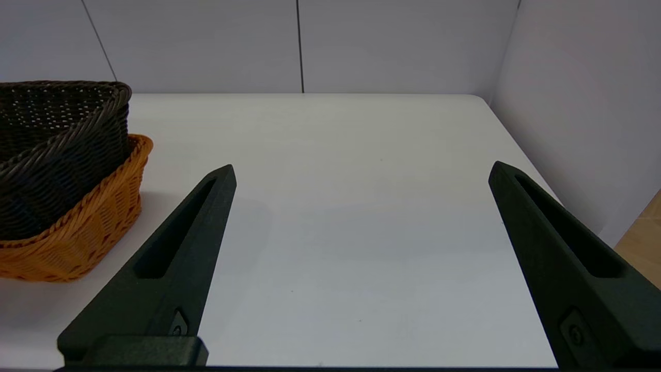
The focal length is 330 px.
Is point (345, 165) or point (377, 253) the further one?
point (345, 165)

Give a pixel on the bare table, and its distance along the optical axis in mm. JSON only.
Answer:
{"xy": [361, 233], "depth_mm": 369}

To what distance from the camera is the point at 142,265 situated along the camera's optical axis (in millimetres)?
80

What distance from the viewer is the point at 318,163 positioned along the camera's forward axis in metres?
0.477

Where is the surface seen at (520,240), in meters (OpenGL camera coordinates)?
(0.059, -0.016, -0.103)

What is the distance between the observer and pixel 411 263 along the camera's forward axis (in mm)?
334

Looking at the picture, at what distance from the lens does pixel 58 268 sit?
301mm

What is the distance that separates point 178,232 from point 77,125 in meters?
0.271

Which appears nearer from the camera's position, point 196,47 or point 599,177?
point 599,177

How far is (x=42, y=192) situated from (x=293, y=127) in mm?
355

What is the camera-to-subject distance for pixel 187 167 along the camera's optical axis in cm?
47.4

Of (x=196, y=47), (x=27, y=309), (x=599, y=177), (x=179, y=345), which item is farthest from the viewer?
(x=196, y=47)

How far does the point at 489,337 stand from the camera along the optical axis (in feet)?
0.894

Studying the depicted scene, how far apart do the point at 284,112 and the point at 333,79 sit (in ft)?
0.417

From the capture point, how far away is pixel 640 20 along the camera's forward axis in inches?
12.71

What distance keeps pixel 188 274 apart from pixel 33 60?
33.53 inches

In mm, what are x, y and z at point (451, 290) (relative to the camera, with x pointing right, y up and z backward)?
(111, -95, -308)

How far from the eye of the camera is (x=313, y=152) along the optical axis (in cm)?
49.9
